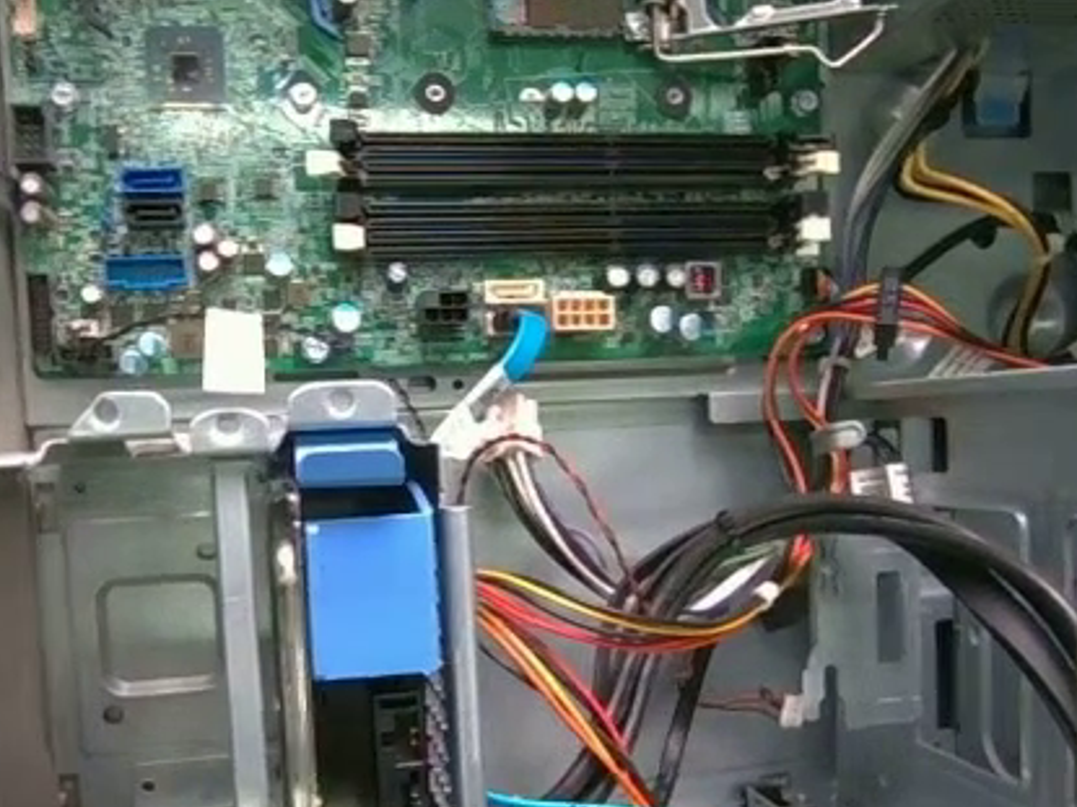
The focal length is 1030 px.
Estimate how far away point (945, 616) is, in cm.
32.5
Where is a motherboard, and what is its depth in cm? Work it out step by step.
Pixel: (351, 105)
Endpoints: (11, 119), (818, 119)
Span in the image = 818 - 11 = 807 px
Physical span ≈ 24.3 cm
Depth = focal length * physical span / span in the image = 1030 * 24.3 / 807 = 31.0 cm
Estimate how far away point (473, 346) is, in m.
0.312
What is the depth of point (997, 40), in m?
0.317
